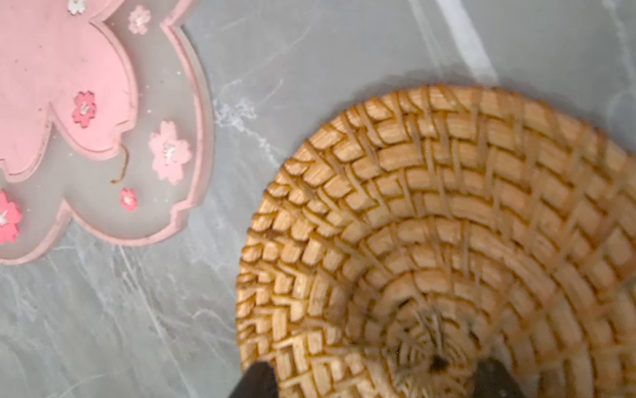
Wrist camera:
distance from the spot at [433, 312] to the rattan coaster at [562, 228]:
0.032m
farthest of the spot at [433, 312] and the spot at [591, 10]:
the spot at [433, 312]
depth reading for the spot at [80, 385]:
0.179m
depth to the rattan coaster at [562, 228]:
0.089m
the spot at [542, 234] depth value:
0.092m
distance camera to the spot at [473, 115]:
0.095m
distance camera to the spot at [212, 293]:
0.144m
camera-to-spot at [404, 164] distance:
0.104m
